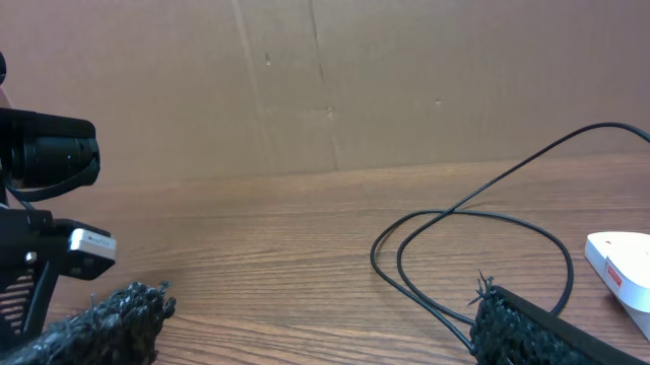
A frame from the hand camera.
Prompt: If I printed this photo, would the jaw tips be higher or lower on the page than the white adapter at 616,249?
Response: lower

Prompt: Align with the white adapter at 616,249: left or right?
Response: right

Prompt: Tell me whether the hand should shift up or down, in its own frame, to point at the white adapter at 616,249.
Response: down

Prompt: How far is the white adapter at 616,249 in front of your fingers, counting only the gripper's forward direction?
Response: 17.1 centimetres

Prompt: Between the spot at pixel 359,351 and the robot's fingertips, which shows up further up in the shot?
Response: the robot's fingertips

